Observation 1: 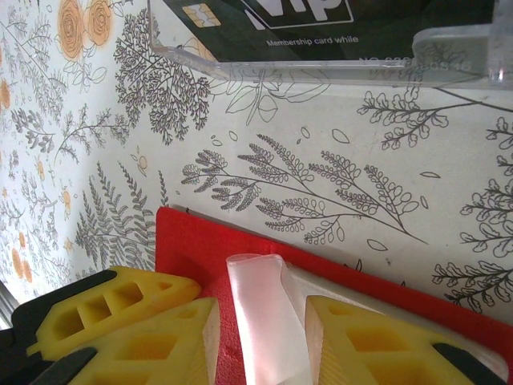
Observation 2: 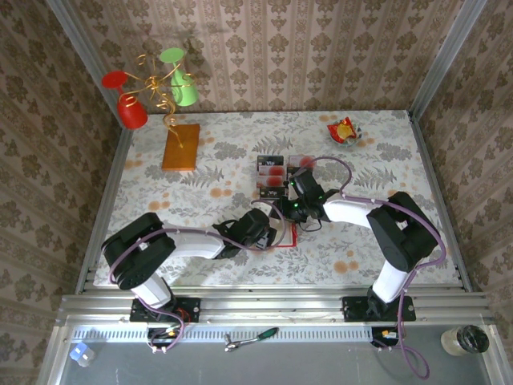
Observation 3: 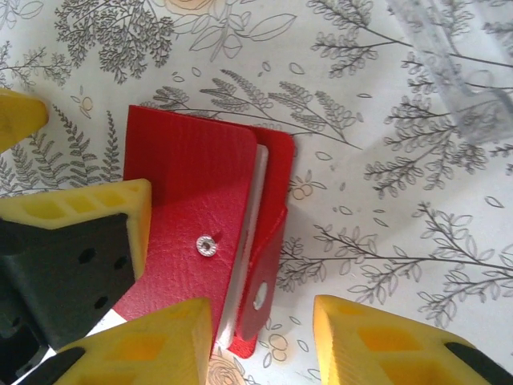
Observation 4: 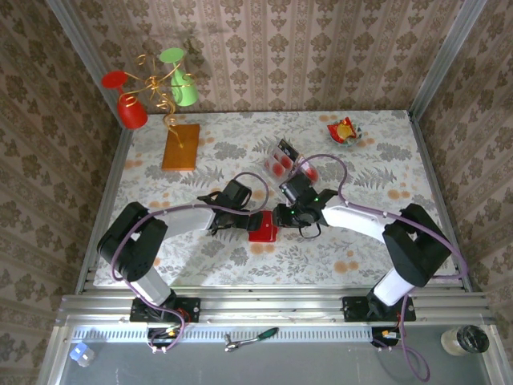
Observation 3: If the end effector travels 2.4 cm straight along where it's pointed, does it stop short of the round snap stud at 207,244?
Yep.

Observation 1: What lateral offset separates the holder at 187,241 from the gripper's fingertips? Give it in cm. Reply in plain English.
I'd say 3.7 cm left.

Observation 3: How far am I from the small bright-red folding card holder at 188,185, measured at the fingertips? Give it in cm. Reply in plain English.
Close to 6.7 cm.

